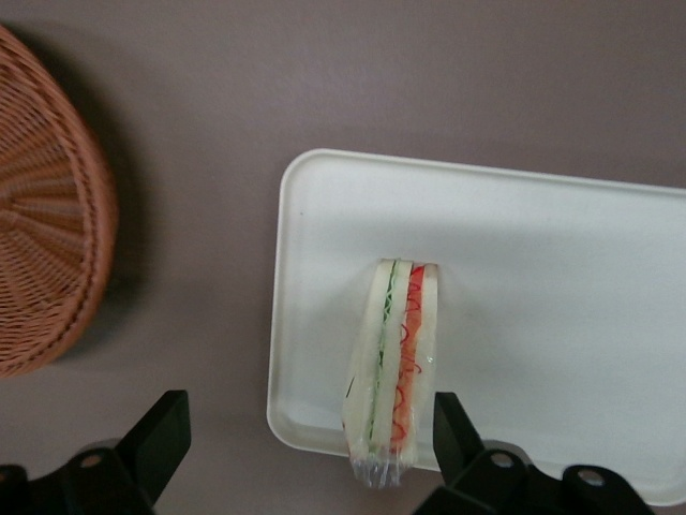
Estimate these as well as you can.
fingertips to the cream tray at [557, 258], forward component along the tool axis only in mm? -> 164 mm
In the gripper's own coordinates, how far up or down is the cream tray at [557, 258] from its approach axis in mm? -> up 29 mm
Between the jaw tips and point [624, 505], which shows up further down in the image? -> point [624, 505]
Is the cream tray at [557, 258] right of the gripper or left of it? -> right
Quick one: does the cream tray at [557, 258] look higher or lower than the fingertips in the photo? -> higher
